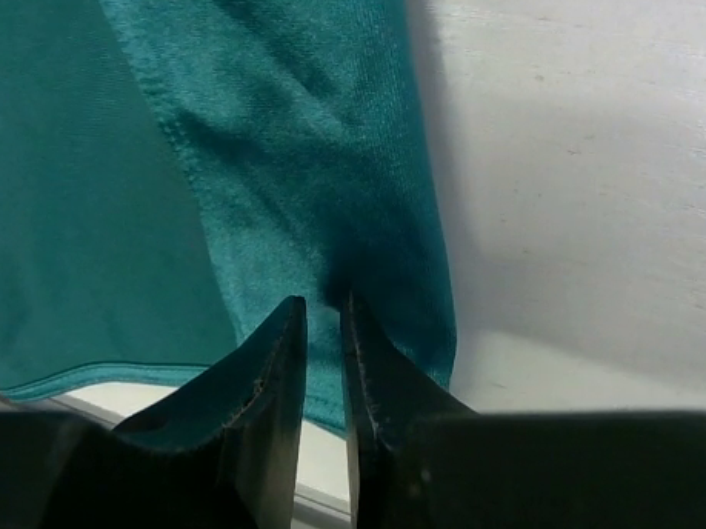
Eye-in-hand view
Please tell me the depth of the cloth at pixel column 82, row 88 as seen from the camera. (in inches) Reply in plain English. The camera sees the cloth at pixel column 82, row 88 at a depth of 6.2 in.
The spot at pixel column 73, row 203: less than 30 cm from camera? yes
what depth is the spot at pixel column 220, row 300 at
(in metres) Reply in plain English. The range from the camera to the spot at pixel column 220, row 300 is 0.182 m.
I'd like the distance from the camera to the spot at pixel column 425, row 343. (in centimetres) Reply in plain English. The camera sees the spot at pixel column 425, row 343 at a depth of 15.7 cm.
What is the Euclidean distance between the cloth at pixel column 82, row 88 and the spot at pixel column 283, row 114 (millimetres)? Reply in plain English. Going straight from the cloth at pixel column 82, row 88 to the spot at pixel column 283, row 114 covers 61 mm.
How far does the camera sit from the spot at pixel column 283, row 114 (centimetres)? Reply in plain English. The camera sees the spot at pixel column 283, row 114 at a depth of 13.6 cm.
